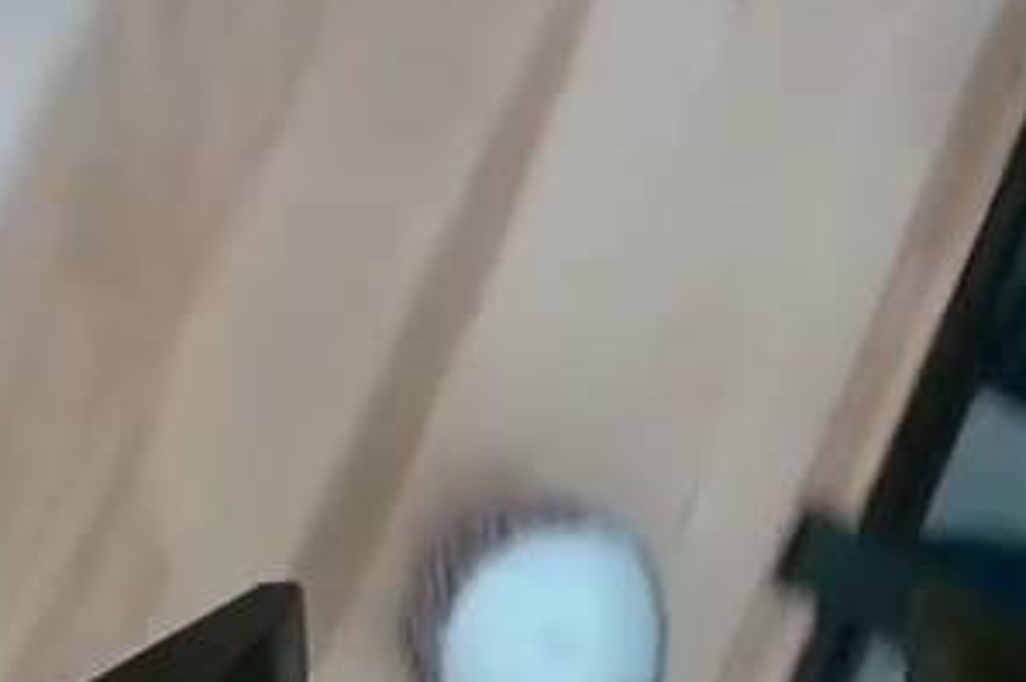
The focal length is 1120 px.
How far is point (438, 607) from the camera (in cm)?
25.1
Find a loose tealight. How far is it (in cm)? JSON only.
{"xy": [549, 645], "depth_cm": 25.8}
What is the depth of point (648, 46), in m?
0.287
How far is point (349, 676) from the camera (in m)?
0.272
